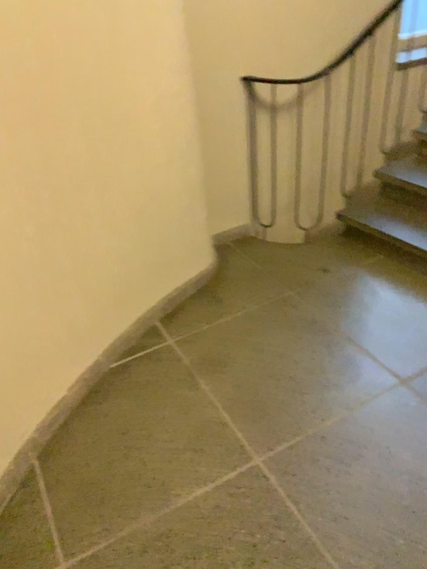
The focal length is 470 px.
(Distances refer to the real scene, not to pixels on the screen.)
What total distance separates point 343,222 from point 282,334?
1030 millimetres

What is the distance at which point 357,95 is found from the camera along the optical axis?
2.83 meters

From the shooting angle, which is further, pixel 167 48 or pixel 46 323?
pixel 167 48

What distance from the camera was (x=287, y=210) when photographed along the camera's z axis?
9.69 feet

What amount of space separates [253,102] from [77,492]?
2026 millimetres

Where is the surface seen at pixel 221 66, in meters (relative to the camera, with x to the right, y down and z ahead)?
(0.04, -1.08, 2.35)

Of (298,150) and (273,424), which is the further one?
(298,150)

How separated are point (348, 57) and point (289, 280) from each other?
1310 millimetres

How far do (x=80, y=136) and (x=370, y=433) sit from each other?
4.77 ft

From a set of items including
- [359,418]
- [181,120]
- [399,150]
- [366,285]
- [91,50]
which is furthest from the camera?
[399,150]

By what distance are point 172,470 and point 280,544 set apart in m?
0.43

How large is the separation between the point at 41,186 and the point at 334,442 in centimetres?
132

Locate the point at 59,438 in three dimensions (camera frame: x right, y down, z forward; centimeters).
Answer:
(-57, 57, 177)

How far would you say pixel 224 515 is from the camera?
4.86 ft

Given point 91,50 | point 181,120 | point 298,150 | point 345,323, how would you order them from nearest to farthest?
point 91,50 → point 181,120 → point 345,323 → point 298,150

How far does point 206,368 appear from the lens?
6.64 feet

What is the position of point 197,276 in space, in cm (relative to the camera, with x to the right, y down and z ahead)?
(-8, -4, 244)

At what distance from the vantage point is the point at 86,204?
5.68 ft

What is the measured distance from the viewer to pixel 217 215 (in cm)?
271

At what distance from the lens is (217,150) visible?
8.42ft

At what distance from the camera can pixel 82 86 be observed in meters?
1.58

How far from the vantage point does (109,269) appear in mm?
1933

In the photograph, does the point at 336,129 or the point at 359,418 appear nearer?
the point at 359,418
